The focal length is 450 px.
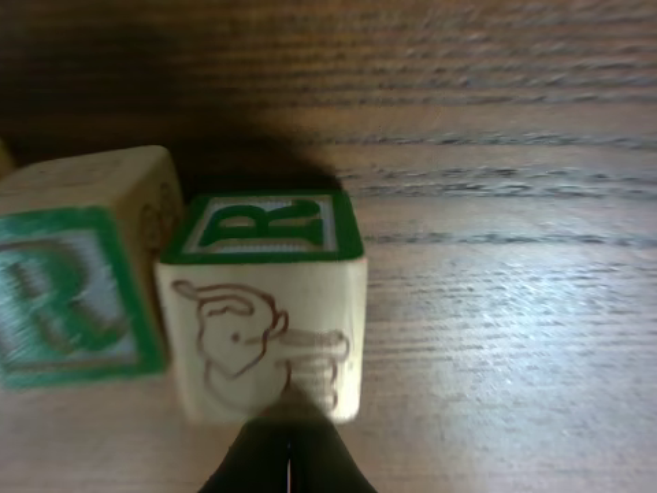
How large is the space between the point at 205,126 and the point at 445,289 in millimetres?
63

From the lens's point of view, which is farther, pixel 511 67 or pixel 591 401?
pixel 591 401

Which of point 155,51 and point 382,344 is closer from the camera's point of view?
point 155,51

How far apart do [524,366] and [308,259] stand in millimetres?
78

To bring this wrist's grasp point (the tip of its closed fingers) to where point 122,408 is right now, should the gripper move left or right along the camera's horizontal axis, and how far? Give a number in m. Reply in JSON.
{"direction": "left", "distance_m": 0.046}

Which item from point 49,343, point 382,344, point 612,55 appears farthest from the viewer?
point 382,344

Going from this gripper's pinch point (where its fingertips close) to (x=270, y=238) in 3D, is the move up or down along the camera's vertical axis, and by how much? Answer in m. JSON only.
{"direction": "up", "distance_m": 0.036}

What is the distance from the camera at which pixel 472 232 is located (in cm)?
9.7

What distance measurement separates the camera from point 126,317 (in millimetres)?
63

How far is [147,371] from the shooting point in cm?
6.7

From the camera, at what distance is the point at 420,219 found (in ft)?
0.31

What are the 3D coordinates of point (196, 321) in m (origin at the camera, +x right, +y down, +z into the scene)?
(-0.020, 0.011, 0.064)

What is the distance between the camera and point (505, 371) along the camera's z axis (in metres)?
0.12

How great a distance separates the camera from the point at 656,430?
0.13 meters

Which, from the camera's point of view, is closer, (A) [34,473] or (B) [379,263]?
(B) [379,263]

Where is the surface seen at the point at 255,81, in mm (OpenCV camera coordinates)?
(-14, -30, 81)

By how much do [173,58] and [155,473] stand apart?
114mm

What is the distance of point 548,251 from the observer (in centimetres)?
10.0

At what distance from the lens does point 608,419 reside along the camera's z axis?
4.88 inches

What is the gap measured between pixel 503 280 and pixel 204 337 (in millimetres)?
69

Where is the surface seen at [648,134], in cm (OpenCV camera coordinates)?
(6.1, -2.1, 9.0)

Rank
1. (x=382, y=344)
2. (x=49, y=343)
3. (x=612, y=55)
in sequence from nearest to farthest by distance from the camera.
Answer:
(x=49, y=343), (x=612, y=55), (x=382, y=344)

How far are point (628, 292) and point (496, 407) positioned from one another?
0.04m

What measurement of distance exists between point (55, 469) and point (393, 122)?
13.4cm

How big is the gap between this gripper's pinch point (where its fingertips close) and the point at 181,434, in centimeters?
4.4

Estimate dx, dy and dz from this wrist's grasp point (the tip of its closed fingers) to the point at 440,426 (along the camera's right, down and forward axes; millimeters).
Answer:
(39, 14, 28)

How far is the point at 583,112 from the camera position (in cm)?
8.8
